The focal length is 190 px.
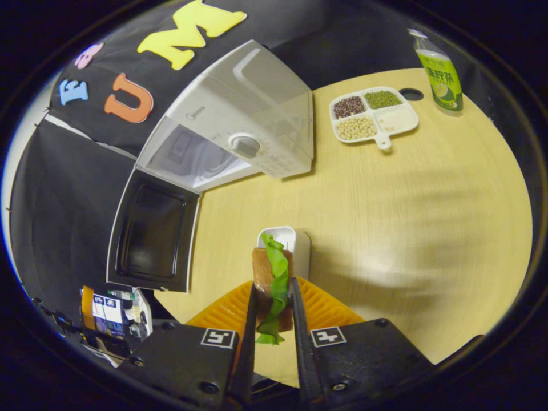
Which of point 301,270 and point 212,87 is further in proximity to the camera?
point 301,270

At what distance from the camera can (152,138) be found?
0.827 ft

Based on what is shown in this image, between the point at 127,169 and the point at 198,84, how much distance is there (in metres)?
1.060

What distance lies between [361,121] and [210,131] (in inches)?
9.47

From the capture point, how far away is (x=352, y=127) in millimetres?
262

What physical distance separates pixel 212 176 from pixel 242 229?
0.632 ft

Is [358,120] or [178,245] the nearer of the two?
[358,120]

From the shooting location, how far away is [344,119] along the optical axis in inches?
10.93

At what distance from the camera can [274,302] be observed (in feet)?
0.369

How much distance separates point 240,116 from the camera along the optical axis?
0.180 meters

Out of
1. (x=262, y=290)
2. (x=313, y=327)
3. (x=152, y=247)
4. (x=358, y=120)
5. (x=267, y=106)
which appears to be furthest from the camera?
(x=152, y=247)

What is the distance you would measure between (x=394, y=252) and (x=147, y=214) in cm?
55.5

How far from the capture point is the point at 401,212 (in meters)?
0.188

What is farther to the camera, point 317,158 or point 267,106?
point 317,158

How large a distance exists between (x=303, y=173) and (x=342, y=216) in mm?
116

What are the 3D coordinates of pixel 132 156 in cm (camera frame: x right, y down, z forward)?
(-86.0, -35.3, 82.8)

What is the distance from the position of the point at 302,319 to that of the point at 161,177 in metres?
0.526

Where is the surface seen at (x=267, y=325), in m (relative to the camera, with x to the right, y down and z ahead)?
(-0.004, 0.094, 0.100)

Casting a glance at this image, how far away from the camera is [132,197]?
1.270 ft

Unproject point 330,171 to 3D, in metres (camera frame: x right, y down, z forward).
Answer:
(0.090, -0.062, 0.278)

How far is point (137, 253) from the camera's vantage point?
1.227 feet

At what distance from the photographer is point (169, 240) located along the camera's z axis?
1.511 feet

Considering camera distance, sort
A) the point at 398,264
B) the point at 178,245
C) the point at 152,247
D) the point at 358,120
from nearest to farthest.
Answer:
1. the point at 398,264
2. the point at 358,120
3. the point at 152,247
4. the point at 178,245
